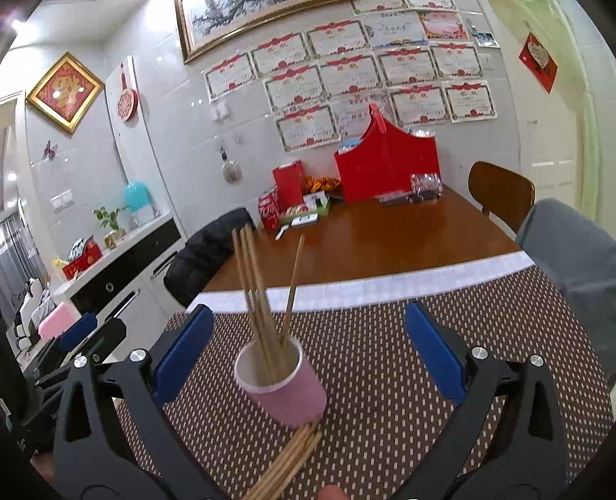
* **depth to the surface at <469, 263> (mm):** 391
* **the surface at <117, 209> depth (from camera) (mm):** 1097
* **shallower of the surface at <417, 335> and the surface at <126, 264>:** surface at <417, 335>
* **the surface at <434, 108> depth from viewpoint (mm):** 848
* **the surface at <424, 273> depth (from camera) (mm):** 417
